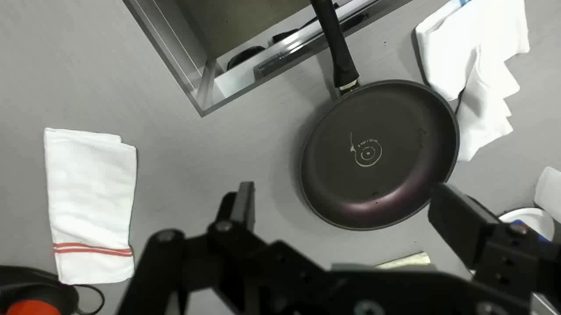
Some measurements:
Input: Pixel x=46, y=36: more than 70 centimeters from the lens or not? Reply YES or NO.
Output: NO
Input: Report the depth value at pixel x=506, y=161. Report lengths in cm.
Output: 71.2 centimeters
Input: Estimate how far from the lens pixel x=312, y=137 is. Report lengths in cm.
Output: 59.2 centimeters
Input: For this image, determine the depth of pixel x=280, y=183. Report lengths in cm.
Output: 67.0 centimeters
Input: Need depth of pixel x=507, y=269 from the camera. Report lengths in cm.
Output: 8.9 centimeters
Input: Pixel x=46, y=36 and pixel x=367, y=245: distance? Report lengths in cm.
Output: 75.0 centimeters
